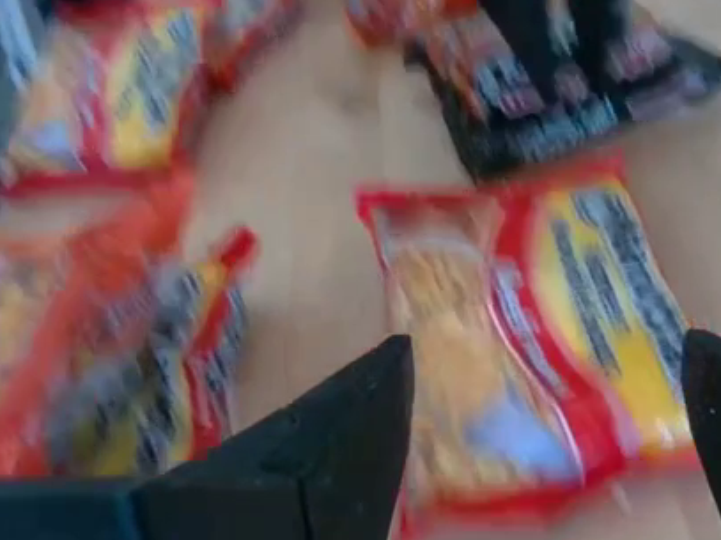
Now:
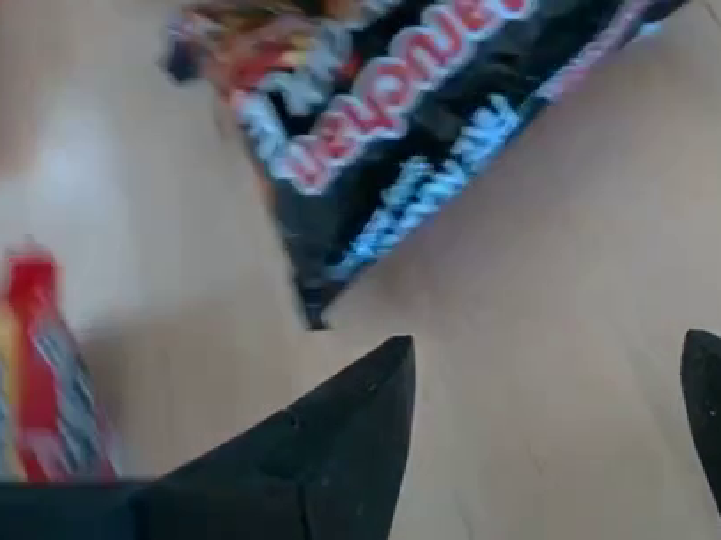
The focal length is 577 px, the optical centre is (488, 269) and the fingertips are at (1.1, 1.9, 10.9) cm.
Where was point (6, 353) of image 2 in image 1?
[208, 288]
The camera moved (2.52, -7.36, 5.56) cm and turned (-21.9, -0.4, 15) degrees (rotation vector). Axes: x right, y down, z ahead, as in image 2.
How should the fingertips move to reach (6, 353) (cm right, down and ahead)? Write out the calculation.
Same point in image 1: (208, 288)
Lens distortion: small
Without the rotation = (208, 288) rotated by (21.9, 0.4, -15) degrees = (188, 139)
Parallax in y = 139 − 353 = -214 px
Pixels from centre = 139 − 269 = -130 px
Depth = (focal length × move down − pixels from centre × move ahead) ÷ parallax = (577 × (-7.36) − (-130) × 5.56) ÷ (-214) = (-4246.72 − (-722.8)) ÷ (-214) = -3523.92 ÷ (-214) = 16.5 cm
Right of the camera ≈ -14.0 cm
Down from the camera ≈ 2.4 cm
Offset = (right, down, depth) − fingertips = (-14.0, 2.4, 16.5) − (1.1, 1.9, 10.9) = (-15.1, 0.5, 5.6) cm
Between the fingers? no
